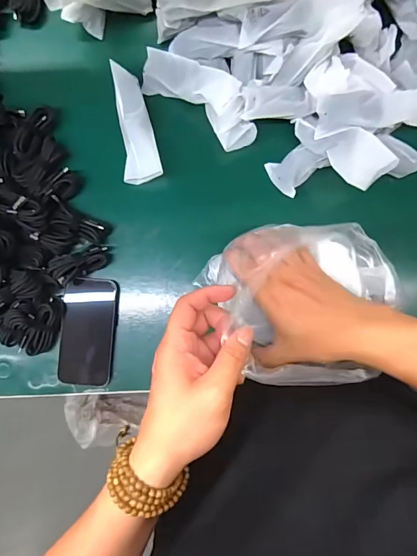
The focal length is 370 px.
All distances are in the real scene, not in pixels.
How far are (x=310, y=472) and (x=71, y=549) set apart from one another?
0.614ft

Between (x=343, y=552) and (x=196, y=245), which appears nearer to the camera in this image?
(x=343, y=552)

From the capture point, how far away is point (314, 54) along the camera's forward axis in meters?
0.45

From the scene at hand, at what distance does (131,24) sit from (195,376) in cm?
51.7

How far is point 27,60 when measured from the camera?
1.828ft

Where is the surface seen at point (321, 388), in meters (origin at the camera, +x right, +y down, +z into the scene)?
(0.094, 0.091, 0.308)

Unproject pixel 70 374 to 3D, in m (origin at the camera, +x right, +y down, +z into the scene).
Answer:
(-0.194, 0.136, 0.521)

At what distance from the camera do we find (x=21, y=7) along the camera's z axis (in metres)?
0.51

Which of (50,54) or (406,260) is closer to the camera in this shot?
(50,54)

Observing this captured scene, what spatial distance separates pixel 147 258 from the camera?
53.1cm

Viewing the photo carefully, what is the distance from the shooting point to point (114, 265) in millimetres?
541

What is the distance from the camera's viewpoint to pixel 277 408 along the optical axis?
30.0cm

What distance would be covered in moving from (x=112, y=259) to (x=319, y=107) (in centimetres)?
34.6

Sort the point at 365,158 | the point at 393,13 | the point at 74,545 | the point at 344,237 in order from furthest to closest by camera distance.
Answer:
1. the point at 393,13
2. the point at 365,158
3. the point at 344,237
4. the point at 74,545

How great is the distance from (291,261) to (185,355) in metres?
0.14

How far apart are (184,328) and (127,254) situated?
29.0 cm

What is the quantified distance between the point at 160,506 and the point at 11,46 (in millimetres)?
623

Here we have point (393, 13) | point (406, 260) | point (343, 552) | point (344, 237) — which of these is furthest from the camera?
point (406, 260)

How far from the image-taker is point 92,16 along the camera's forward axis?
504 millimetres

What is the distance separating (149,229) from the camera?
1.757ft

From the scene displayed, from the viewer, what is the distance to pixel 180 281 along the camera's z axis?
20.92 inches

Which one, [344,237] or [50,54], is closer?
[344,237]

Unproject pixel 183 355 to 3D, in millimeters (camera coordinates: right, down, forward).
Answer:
(-18, 56, 267)
